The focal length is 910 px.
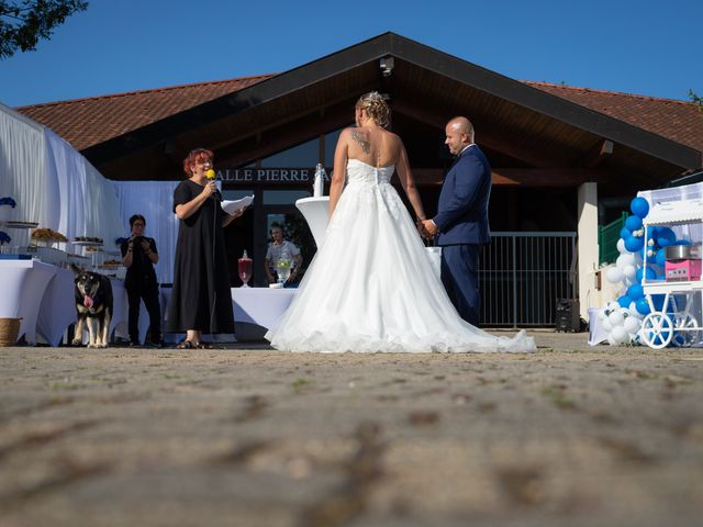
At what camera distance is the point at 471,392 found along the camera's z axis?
300 centimetres

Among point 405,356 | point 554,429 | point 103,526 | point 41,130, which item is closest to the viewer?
point 103,526

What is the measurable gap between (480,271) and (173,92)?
864 cm

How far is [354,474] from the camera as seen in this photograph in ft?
5.31

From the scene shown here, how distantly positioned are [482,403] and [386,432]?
0.63 m

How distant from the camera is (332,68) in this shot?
15148mm

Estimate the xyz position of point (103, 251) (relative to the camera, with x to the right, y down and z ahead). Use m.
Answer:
(-3.41, -0.16, 12.53)

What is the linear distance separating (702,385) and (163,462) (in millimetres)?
2314

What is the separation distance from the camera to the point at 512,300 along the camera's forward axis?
63.5 feet

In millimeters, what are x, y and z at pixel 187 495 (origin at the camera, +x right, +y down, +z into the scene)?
(-261, 369, 1443)

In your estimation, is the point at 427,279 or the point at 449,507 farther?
the point at 427,279

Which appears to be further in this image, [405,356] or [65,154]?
[65,154]

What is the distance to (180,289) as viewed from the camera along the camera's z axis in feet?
26.5

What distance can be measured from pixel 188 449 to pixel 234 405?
76 cm

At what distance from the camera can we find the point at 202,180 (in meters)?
8.16

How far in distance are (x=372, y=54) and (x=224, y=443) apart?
46.1 ft

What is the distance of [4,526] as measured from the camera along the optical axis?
131 cm

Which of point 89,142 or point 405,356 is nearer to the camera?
point 405,356

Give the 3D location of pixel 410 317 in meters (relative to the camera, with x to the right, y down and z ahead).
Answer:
(0.44, 0.41, 6.88)

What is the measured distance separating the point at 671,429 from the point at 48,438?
1.45 m

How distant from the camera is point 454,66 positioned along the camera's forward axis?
15.2 m

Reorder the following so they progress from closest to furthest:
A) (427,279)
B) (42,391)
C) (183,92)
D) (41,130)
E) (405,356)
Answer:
(42,391), (405,356), (427,279), (41,130), (183,92)

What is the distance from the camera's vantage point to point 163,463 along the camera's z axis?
1744 mm
